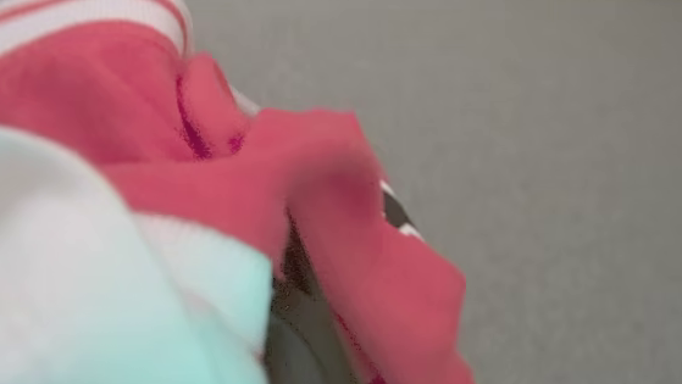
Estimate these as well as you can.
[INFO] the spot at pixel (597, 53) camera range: 53 centimeters
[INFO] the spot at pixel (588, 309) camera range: 37 centimeters
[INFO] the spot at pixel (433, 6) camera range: 49 centimeters
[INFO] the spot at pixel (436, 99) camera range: 41 centimeters
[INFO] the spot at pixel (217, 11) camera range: 39 centimeters
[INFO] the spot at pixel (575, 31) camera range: 55 centimeters
